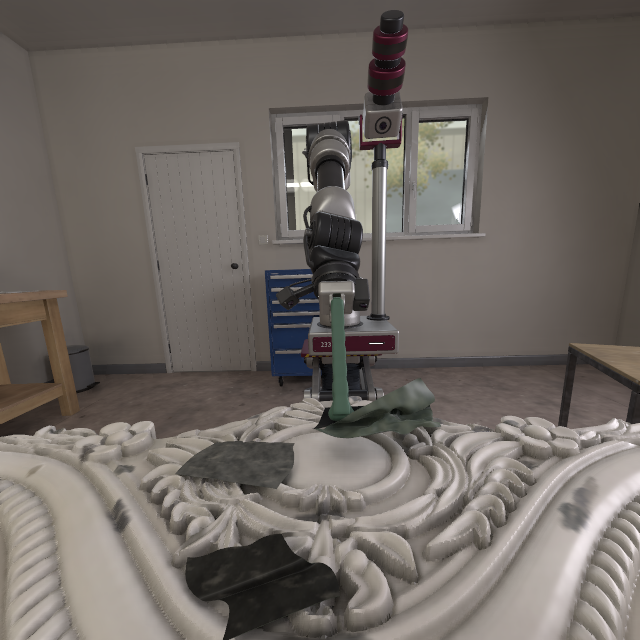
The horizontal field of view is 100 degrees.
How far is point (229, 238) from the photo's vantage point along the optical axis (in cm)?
243.2

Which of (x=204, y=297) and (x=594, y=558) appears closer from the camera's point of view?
(x=594, y=558)

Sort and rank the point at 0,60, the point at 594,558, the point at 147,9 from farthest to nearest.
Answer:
the point at 0,60, the point at 147,9, the point at 594,558

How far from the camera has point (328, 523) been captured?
228 mm

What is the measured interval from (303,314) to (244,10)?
2213 mm

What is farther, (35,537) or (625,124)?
(625,124)

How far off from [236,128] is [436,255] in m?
2.046

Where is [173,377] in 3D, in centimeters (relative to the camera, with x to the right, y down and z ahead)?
(-139.3, 54.7, 254.3)

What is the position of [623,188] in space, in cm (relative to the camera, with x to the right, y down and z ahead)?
(258.0, -111.8, 227.3)

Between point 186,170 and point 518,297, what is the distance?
3.187 meters

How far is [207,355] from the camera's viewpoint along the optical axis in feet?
8.643

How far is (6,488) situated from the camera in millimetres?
287

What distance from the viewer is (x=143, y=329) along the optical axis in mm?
2600

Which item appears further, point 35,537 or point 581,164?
point 581,164

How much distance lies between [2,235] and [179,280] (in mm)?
1197

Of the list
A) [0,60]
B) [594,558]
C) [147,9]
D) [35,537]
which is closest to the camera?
[594,558]

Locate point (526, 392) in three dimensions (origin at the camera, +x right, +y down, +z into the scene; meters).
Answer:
(1.559, 0.547, 2.019)

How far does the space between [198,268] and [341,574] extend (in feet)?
8.678

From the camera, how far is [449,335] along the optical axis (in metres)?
2.538

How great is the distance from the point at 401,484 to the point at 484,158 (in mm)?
2828

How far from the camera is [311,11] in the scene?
193.5cm

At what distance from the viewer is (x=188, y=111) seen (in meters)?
2.248

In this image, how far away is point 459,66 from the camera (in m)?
2.142
